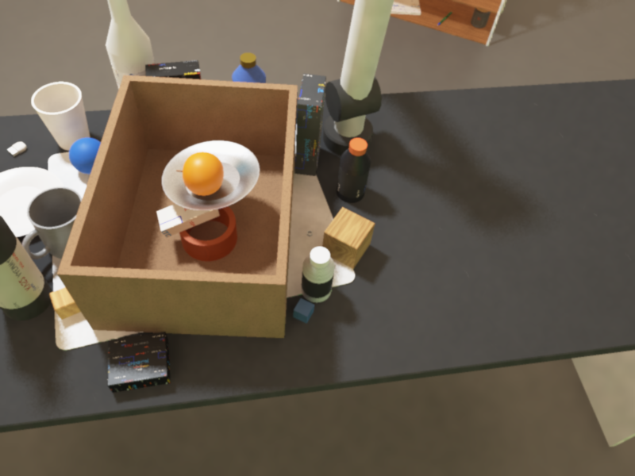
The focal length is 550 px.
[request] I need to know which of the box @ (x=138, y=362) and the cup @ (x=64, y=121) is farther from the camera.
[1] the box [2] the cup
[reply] [2] the cup
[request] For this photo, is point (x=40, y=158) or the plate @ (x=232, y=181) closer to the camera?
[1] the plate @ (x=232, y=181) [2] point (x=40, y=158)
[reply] [1] the plate @ (x=232, y=181)
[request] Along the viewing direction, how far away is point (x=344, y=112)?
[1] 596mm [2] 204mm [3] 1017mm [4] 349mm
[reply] [3] 1017mm
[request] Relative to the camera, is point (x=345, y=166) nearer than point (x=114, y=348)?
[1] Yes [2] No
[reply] [2] No
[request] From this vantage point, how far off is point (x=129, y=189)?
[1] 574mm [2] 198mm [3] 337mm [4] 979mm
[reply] [4] 979mm
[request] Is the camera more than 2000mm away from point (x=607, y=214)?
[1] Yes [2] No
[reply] [2] No
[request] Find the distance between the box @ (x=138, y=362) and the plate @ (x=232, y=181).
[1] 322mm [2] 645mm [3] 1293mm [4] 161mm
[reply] [1] 322mm
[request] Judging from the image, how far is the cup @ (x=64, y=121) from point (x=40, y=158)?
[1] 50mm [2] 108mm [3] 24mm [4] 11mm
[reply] [2] 108mm
